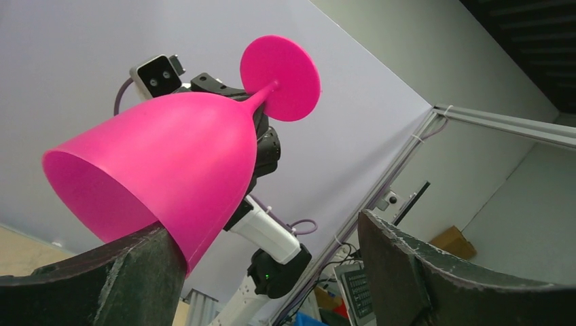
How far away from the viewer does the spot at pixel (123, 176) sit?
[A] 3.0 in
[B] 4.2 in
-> B
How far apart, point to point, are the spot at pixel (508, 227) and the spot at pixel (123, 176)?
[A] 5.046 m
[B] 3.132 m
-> B
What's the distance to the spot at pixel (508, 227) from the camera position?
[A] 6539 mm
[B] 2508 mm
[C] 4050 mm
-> B
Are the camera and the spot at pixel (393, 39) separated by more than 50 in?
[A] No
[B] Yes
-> B
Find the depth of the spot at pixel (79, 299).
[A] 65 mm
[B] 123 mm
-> A
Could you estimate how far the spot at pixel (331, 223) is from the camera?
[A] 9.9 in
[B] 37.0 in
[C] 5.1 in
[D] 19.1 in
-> B
